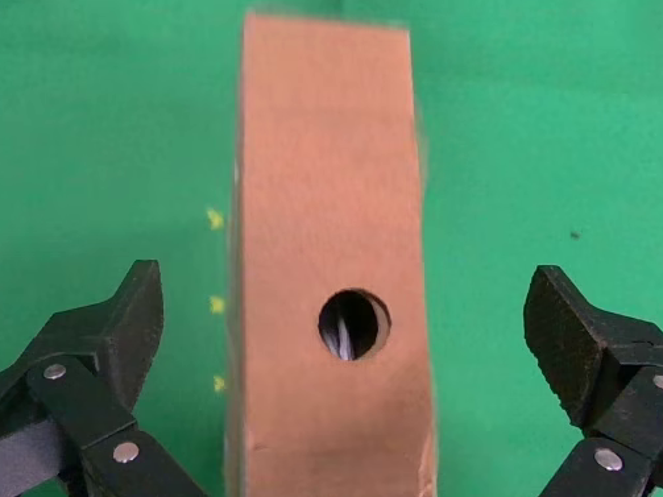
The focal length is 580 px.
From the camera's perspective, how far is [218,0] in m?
0.45

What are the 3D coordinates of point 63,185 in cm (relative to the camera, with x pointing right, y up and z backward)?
(-18.9, 4.5, -39.9)

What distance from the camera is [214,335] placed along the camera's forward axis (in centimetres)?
39.6

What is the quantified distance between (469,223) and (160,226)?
229 mm

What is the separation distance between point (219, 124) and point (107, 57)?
100 millimetres

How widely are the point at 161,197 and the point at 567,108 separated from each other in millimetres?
326

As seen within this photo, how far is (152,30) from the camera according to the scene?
0.43m

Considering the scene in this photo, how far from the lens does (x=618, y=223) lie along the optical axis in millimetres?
452

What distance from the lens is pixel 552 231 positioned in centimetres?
44.6

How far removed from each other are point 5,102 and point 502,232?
14.98 inches

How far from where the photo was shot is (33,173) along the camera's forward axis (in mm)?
399

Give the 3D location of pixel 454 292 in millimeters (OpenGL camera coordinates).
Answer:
(90, -32, -430)

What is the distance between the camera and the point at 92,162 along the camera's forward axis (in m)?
0.40

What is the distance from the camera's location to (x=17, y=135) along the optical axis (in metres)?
0.40

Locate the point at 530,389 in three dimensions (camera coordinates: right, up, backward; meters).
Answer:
(0.144, -0.102, -0.421)

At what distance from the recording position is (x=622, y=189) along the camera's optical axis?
458 mm

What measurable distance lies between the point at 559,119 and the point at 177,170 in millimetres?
302

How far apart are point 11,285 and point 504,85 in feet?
1.31
